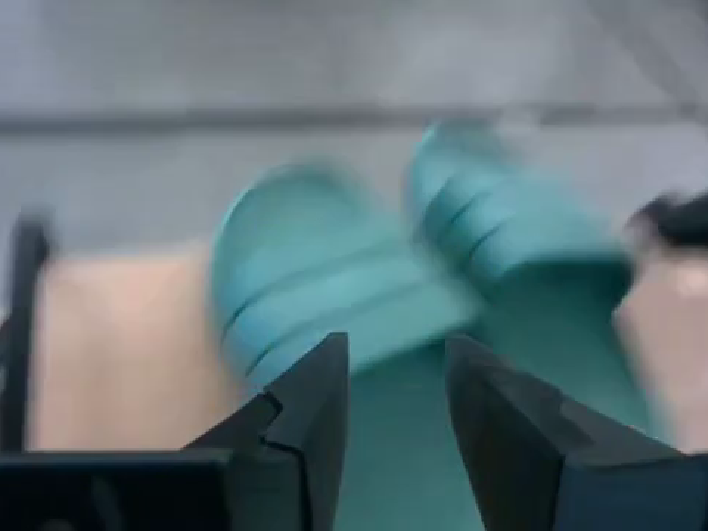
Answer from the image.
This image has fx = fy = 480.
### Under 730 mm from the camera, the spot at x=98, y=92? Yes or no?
no

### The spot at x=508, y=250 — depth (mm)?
233 mm

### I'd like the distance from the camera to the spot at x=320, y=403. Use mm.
71 mm

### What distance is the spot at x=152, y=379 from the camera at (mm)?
207 mm

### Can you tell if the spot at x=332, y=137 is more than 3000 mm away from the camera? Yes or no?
no

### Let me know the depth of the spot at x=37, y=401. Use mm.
195 mm

